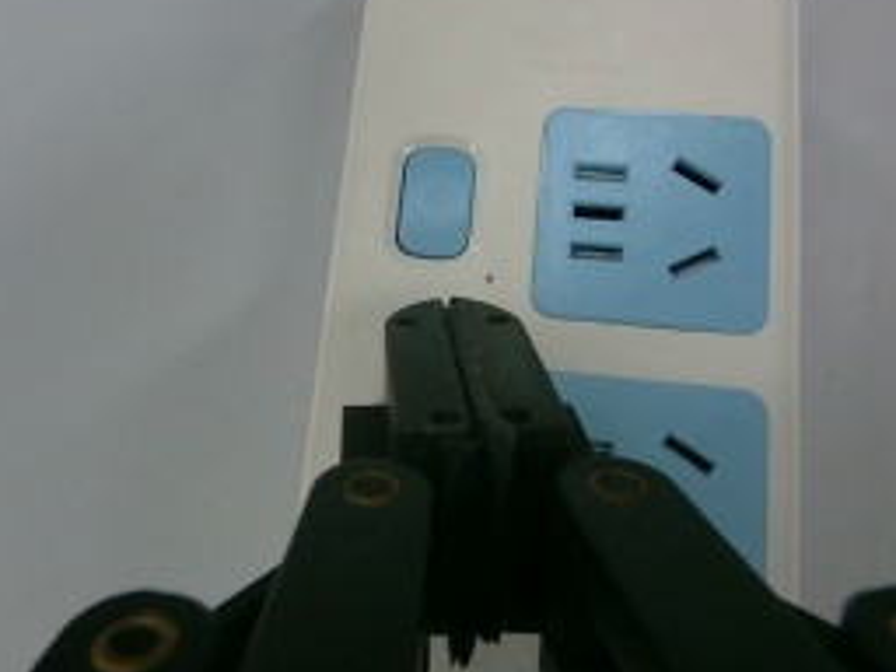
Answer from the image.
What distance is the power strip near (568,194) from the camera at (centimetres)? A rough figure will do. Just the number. 12
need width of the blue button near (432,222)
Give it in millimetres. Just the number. 12
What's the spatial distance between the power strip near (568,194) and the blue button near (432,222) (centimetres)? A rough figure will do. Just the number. 2
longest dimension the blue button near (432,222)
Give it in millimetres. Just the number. 18
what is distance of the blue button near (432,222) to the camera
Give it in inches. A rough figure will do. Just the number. 5
